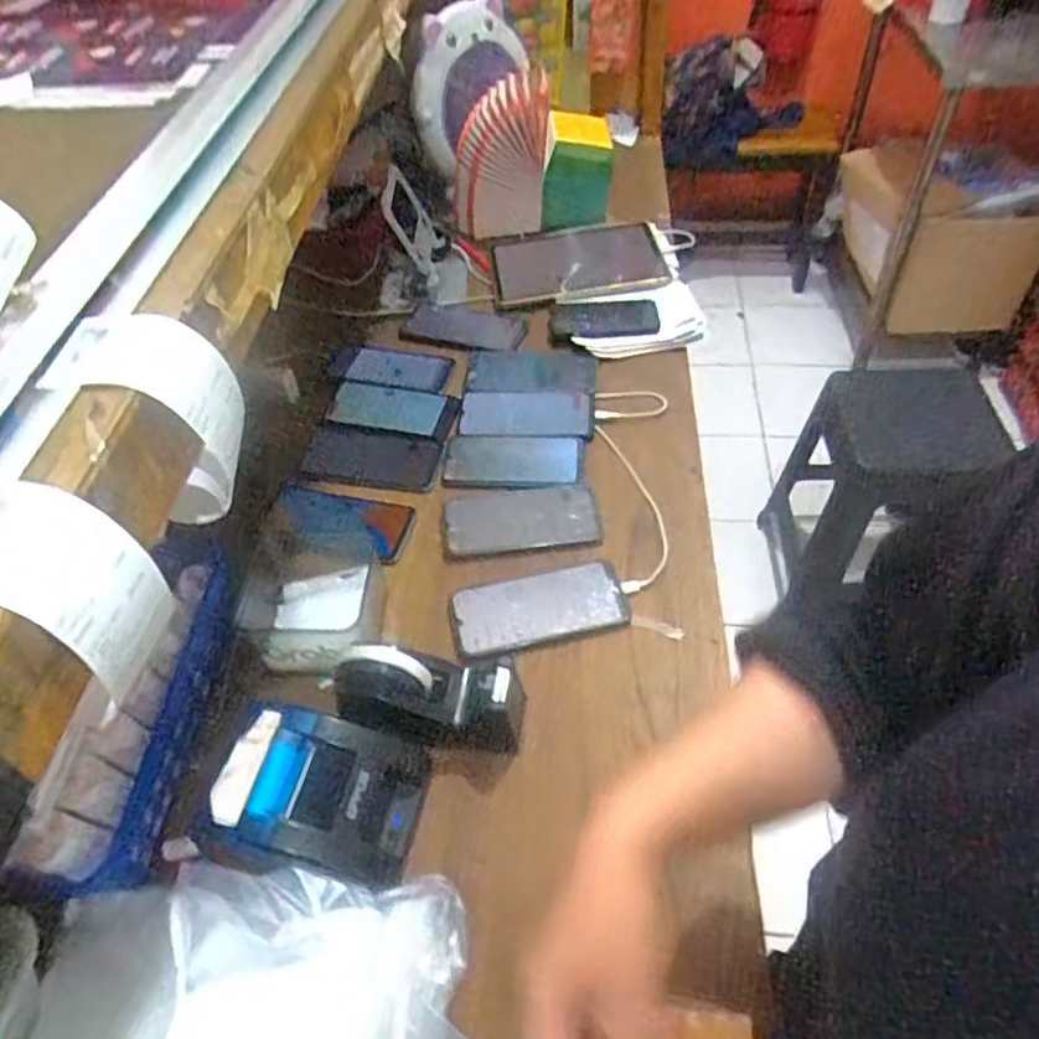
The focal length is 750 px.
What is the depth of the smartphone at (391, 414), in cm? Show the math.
Edge pixels: (331, 402), (450, 419)
Real size parallel to the image plane ≈ 15.1 cm
Apparent size = √((450 - 331)² + (419 - 402)²) = 120 px
Depth = focal length · real size / apparent size = 750 · 15.1 / 120 = 94.4 cm
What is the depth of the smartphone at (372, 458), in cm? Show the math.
Edge pixels: (307, 450), (439, 468)
Real size parallel to the image plane ≈ 16.0 cm
Apparent size = √((439 - 307)² + (468 - 450)²) = 133 px
Depth = focal length · real size / apparent size = 750 · 16.0 / 133 = 90.2 cm
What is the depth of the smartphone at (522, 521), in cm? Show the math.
Edge pixels: (442, 529), (599, 514)
Real size parallel to the image plane ≈ 17.1 cm
Apparent size = √((599 - 442)² + (529 - 514)²) = 158 px
Depth = focal length · real size / apparent size = 750 · 17.1 / 158 = 81.2 cm
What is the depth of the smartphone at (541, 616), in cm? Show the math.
Edge pixels: (453, 627), (623, 592)
Real size parallel to the image plane ≈ 17.0 cm
Apparent size = √((623 - 453)² + (627 - 592)²) = 174 px
Depth = focal length · real size / apparent size = 750 · 17.0 / 174 = 73.3 cm
